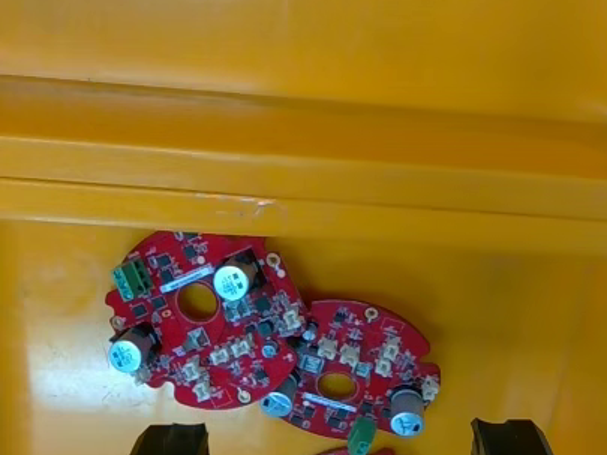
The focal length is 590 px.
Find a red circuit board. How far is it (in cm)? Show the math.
Position in the image: (233, 355)
Endpoints: (113, 314), (303, 329)
Size in the image = sqrt((303 - 113)**2 + (329 - 314)**2) = 191 px
True size ~ 9.1 cm
Distance = focal length * true size / size in the image = 590 * 9.1 / 191 = 28.1 cm
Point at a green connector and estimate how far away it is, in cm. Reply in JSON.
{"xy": [360, 439], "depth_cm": 29.4}
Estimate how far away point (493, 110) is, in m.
0.258
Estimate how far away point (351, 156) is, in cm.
20.1
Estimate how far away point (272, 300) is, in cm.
26.3
